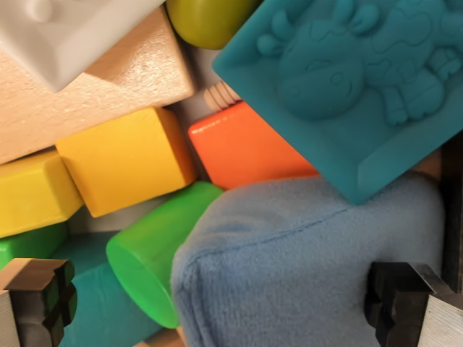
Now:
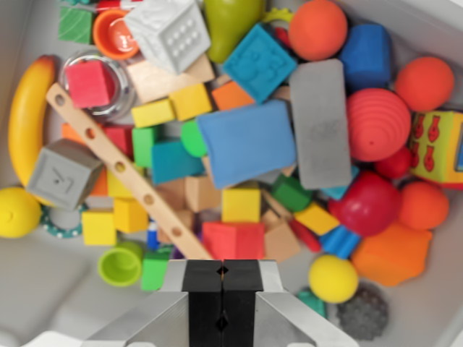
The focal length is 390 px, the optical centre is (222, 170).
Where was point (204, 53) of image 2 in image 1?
[160, 15]
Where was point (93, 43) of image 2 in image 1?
out of view
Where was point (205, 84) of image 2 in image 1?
[168, 109]
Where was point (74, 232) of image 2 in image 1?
out of view
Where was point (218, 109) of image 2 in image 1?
[207, 174]
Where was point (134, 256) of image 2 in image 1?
out of view
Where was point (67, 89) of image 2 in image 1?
out of view
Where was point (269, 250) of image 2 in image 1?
out of view
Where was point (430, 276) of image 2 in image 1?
out of view
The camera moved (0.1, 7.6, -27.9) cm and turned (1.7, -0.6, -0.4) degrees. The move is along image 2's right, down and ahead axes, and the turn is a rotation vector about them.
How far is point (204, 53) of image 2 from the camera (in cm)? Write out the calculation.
Same point in image 1: (160, 15)
Lens distortion: small
With the camera's turn undone = (160, 15) rotated by (-1.7, 0.6, 0.4) degrees = (166, 28)
Parallax in x = 166 - 204 = -38 px
Pixels from centre = 166 - 222 = -56 px
Depth = (focal length × move right - pixels from centre × move ahead) / parallax = (390 × 0.1 - (-56) × (-27.9)) / (-38) = (39 - 1562.4) / (-38) = -1523.4 / (-38) = 40.1 cm
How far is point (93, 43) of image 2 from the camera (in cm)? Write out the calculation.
Same point in image 1: out of view, so can't triangulate
Depth by eye ≈ 40.7 cm
